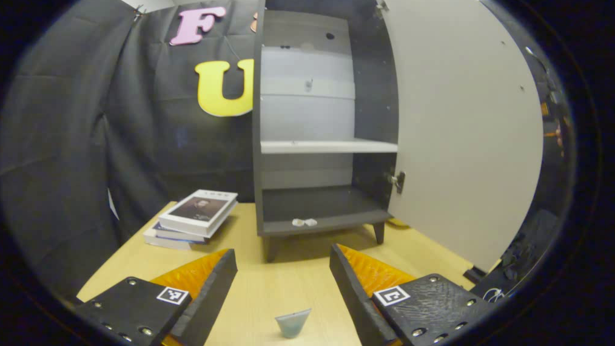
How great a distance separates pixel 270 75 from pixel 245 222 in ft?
2.003

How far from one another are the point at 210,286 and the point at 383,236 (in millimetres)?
559

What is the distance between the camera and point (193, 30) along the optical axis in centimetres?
57.9

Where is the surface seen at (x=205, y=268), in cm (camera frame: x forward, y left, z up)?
(10.7, 6.8, -7.9)

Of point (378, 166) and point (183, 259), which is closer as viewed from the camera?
point (183, 259)

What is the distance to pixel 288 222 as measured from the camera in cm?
46.6

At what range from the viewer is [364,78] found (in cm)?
59.2

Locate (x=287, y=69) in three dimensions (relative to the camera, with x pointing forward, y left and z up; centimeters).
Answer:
(58.7, 5.9, 40.8)

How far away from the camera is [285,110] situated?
2.060 feet

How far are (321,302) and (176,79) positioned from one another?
1.057 m

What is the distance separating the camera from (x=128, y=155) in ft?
2.067

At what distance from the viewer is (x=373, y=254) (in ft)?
1.649

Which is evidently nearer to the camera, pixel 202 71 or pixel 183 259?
pixel 183 259

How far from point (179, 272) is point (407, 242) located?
2.103 ft

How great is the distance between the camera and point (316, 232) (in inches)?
24.81

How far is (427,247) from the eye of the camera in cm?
50.0

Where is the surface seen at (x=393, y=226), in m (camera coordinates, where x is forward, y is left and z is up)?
(0.656, -0.327, -0.227)

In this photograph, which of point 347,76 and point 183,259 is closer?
point 183,259

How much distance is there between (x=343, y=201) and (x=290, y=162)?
24.1cm

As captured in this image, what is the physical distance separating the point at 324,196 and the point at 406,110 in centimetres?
39.0

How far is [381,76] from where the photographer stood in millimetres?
498
